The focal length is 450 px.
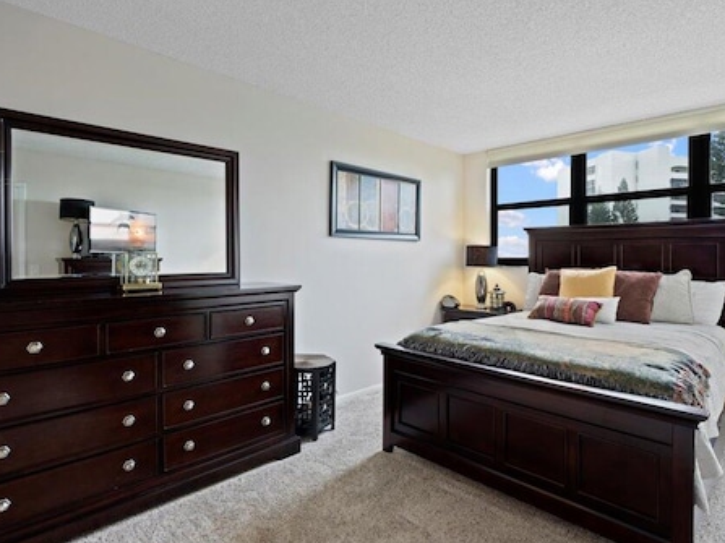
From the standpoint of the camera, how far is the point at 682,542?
166 centimetres

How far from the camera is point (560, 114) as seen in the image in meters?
3.63

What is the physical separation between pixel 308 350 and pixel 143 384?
146cm

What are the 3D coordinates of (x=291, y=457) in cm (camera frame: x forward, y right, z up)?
(280, -43, -113)

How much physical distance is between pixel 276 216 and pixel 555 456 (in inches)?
92.3

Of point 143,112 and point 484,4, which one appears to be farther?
point 143,112

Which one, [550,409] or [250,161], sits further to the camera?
[250,161]

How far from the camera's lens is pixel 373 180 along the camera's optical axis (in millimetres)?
4032

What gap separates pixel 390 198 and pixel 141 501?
2.97m

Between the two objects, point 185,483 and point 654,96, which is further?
point 654,96

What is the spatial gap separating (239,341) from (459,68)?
7.07 feet

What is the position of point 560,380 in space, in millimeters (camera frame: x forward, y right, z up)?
(2109, 943, -513)

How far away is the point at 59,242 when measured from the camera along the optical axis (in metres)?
2.36

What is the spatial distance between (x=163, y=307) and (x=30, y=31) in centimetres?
153

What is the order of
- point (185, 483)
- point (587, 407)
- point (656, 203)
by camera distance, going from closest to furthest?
point (587, 407) → point (185, 483) → point (656, 203)

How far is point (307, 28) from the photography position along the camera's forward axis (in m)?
2.37

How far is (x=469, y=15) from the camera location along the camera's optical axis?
2184 mm

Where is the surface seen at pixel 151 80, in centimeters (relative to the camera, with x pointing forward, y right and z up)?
(270, -125, 114)

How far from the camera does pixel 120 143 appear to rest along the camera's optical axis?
2550 mm

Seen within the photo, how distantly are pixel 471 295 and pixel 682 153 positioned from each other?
2.43 meters

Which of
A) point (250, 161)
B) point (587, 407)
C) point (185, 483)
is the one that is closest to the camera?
point (587, 407)

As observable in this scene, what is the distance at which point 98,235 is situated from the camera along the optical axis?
2.46m

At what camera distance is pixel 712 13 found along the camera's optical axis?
2.10 meters
